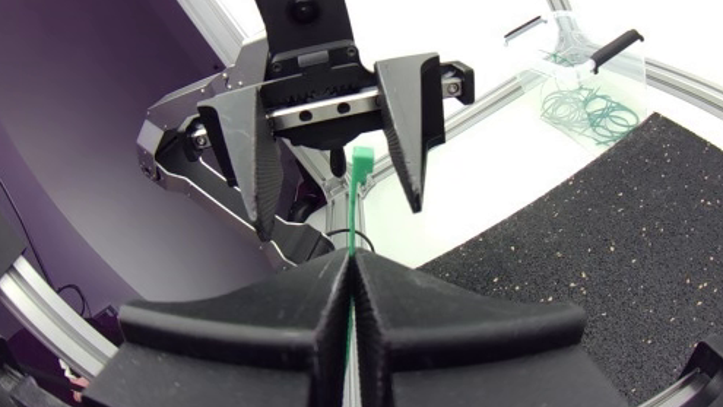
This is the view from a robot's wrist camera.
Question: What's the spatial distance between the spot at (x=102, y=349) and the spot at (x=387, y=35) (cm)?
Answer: 74.3 cm

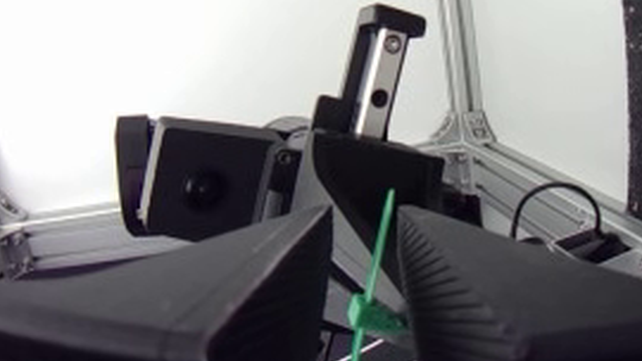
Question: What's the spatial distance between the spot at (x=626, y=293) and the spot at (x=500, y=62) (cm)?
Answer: 69.5 cm

